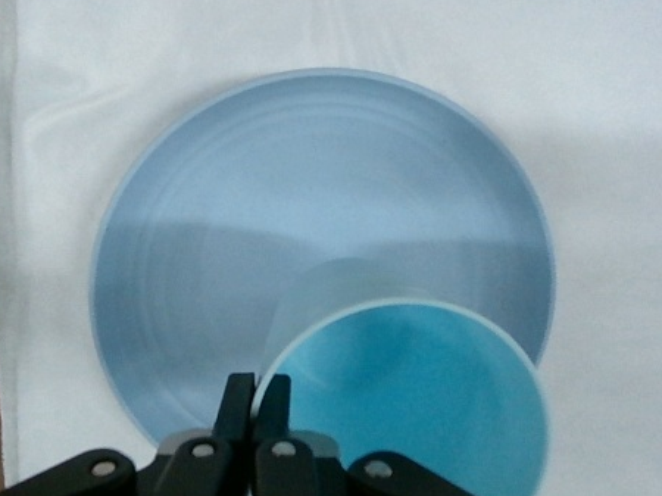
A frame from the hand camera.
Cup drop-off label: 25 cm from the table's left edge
Tell me the distance from the viewpoint to the blue cup at 421,421.
=> 205 mm
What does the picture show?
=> A black gripper is at the rim of a blue cup above a light blue plate on a white cloth.
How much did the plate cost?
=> I can't tell the plate's price from the photo.
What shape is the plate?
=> The plate is round.
Say the depth of pixel 305,0.
=> 229 mm
Given 300 mm, is pixel 512,355 nearer the camera than that? Yes or no?
=> yes
depth of the blue plate at 259,208
=> 247 mm
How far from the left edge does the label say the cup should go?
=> The label says 25 cm.
